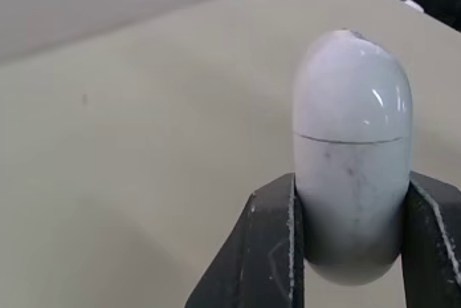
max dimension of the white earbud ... 42 millimeters
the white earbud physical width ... 19 millimeters
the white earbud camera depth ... 78 millimeters
